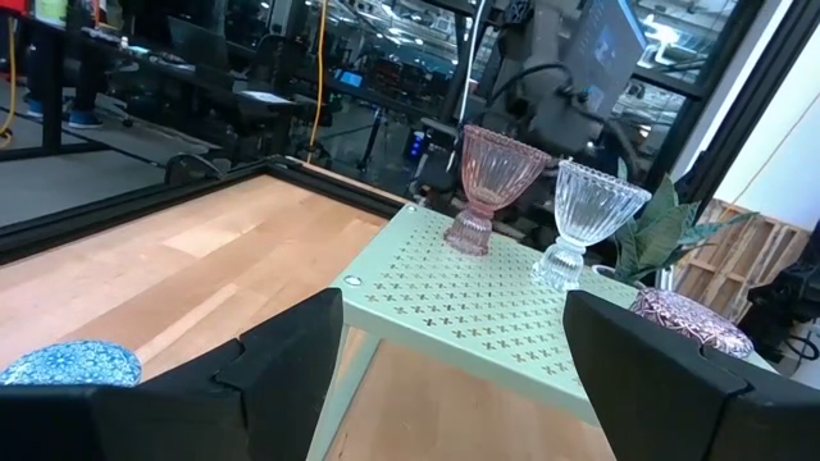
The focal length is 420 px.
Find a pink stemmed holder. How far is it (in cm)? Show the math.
Position in the image: (502, 164)
Edges: (461, 251), (508, 139)
Apparent size = √((508 - 461)² + (251 - 139)²) = 121 px
Real size ≈ 9.1 cm
Distance = focal length · real size / apparent size = 420 · 9.1 / 121 = 31.6 cm
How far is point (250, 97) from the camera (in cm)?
202.2
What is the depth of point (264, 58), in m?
2.624
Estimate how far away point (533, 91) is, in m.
0.487
